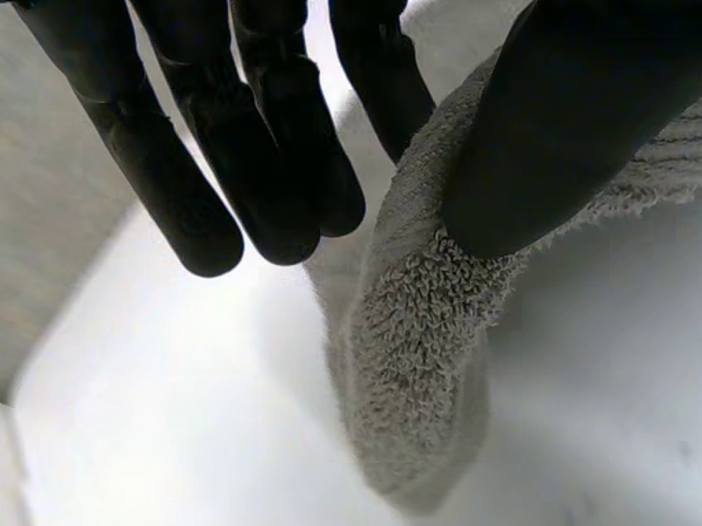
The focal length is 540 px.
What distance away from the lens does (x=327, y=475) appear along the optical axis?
0.287 m

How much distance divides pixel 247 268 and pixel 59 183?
0.958 feet

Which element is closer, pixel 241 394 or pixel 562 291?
pixel 562 291

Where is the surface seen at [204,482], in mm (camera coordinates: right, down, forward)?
(-94, 141, 341)

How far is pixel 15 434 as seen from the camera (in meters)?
0.539

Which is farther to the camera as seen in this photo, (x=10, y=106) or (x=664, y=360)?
(x=10, y=106)

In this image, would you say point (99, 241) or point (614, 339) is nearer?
point (614, 339)

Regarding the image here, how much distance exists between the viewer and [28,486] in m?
0.474

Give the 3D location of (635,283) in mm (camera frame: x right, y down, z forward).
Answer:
(127, 9, 241)

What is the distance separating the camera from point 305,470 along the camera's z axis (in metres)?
0.298

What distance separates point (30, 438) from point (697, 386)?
55.7 centimetres

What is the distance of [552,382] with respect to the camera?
0.789ft

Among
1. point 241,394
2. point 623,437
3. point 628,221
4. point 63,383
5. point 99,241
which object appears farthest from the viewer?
point 99,241

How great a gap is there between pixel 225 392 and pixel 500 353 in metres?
0.199

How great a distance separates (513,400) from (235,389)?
0.646 ft

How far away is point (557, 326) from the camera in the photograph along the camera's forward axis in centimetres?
25.2

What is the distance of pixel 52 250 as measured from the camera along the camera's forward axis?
59.7 centimetres

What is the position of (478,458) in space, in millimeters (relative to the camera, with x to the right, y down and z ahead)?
(58, 89, 243)

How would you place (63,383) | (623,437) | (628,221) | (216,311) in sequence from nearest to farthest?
1. (623,437)
2. (628,221)
3. (216,311)
4. (63,383)

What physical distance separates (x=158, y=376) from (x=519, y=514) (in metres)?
0.310

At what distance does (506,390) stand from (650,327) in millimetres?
67

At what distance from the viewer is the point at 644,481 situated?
7.96 inches

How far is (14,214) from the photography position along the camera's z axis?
1.847ft
